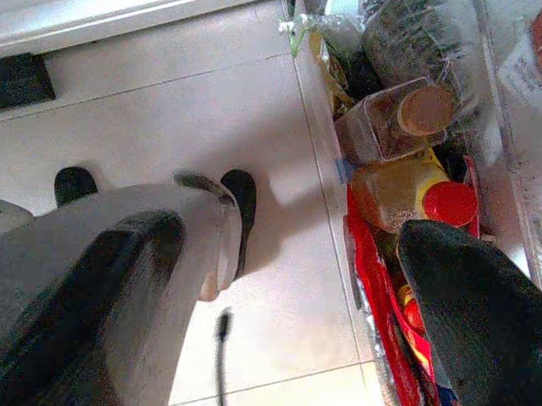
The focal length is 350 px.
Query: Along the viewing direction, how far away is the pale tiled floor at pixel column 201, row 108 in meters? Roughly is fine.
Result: 0.61 m
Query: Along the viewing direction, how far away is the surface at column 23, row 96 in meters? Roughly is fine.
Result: 0.58 m
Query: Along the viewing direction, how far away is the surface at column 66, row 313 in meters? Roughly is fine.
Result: 0.06 m
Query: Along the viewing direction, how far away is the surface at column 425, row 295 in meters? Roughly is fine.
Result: 0.09 m
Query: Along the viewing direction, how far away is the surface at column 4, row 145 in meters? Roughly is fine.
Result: 0.61 m
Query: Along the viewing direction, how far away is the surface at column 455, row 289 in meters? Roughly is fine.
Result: 0.08 m
